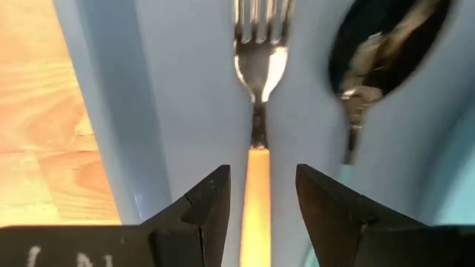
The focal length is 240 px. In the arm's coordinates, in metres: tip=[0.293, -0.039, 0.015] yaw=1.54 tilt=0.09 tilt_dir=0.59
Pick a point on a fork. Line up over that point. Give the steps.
Fork: pixel (261, 54)
Going straight down, the gripper lands at: (257, 161)
Gap right in the image ≈ 0.001 m
Gap up in the image ≈ 0.051 m
Image right, in the arm's axes = (cos(yaw), sin(yaw)) = (cos(1.54), sin(1.54)) = (0.031, 1.000)
Image up, in the arm's axes = (-sin(yaw), cos(yaw)) = (-1.000, 0.031)
Move = gap right × image right + gap up × image up = 0.001 × (0.031, 1.000) + 0.051 × (-1.000, 0.031) = (-0.051, 0.003) m
New position = tip + move = (0.293, -0.039) + (-0.051, 0.003) = (0.242, -0.036) m
Distance to move = √((-0.051)² + 0.003²) = 0.051 m
Lined up before the move (within 0.02 m)? 0.051 ≥ 0.02, so no
